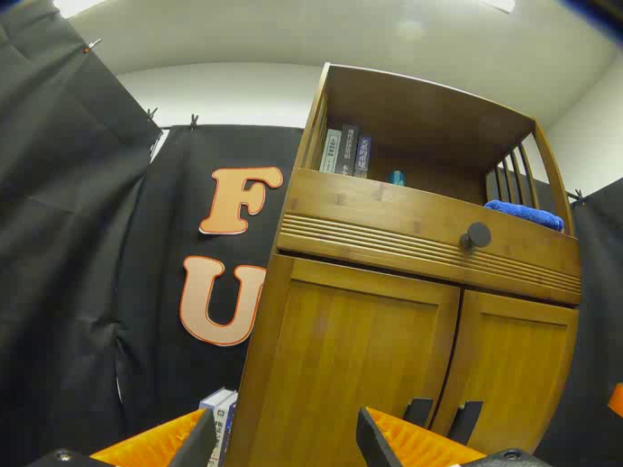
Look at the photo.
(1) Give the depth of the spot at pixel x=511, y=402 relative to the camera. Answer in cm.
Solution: 25.3 cm
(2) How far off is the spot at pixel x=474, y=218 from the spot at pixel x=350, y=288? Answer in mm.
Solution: 210 mm
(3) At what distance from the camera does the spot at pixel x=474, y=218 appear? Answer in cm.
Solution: 35.9 cm
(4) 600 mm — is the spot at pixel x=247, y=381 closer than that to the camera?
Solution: yes
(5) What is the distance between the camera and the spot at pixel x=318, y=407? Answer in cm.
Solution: 29.5 cm
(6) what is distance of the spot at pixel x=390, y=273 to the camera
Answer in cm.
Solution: 34.5 cm
